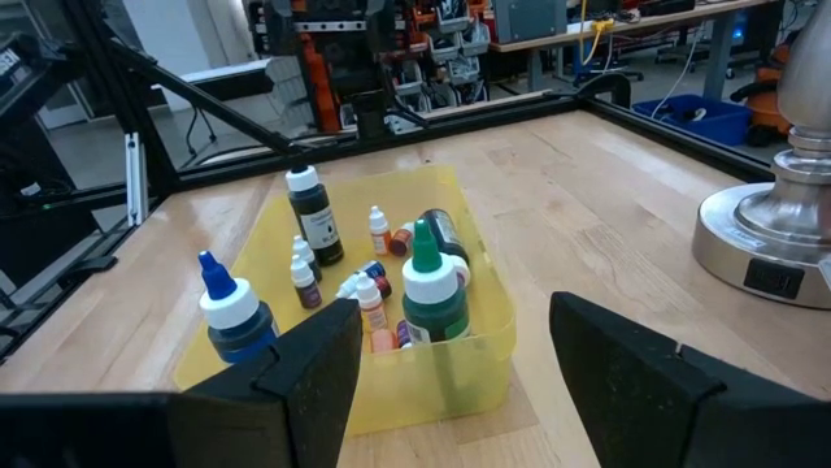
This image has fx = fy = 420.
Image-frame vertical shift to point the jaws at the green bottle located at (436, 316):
down
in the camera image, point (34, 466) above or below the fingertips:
below
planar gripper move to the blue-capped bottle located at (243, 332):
left: 3.8in, down: 2.4in
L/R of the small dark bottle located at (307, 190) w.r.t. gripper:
left
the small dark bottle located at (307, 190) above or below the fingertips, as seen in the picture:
above
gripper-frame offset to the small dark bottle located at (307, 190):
left: 4.2in, down: 1.4in, forward: 10.3in
